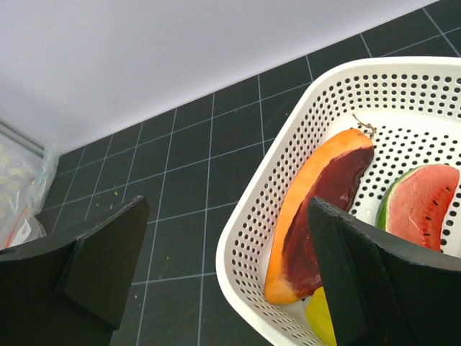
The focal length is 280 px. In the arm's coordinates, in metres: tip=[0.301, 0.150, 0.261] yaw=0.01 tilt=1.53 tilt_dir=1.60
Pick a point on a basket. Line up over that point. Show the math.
Basket: pixel (241, 241)
Where the gripper would land: (329, 302)
Gap right in the picture ≈ -0.078 m
Gap up in the picture ≈ 0.065 m
Picture right, in the arm's axes = (cos(yaw), sin(yaw)) = (cos(0.01), sin(0.01)) = (1.000, 0.010)
Picture up, in the arm's axes = (-sin(yaw), cos(yaw)) = (-0.010, 1.000)
Move = gap right · picture right + gap up · picture up = -0.078 · (1.000, 0.010) + 0.065 · (-0.010, 1.000) = (-0.079, 0.064) m
Target = tip + move = (0.301, 0.150) + (-0.079, 0.064) = (0.222, 0.214) m
Distance to move = √((-0.079)² + 0.064²) = 0.102 m
Lined up before moving (within 0.02 m)? 0.102 ≥ 0.02, so no
